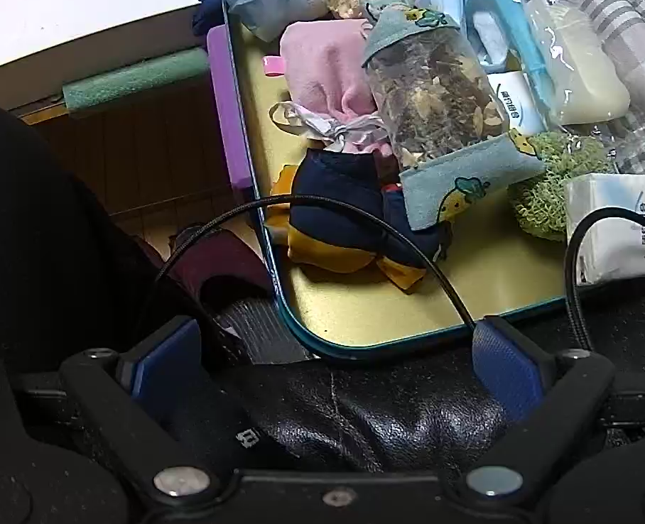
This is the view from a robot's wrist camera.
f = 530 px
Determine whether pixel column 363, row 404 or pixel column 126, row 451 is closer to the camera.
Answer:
pixel column 126, row 451
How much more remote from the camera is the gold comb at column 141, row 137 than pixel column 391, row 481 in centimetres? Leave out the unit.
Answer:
no gold comb in this image
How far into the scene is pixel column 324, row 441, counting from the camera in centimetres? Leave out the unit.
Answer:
21.8
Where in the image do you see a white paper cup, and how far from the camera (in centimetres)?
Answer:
not in the image
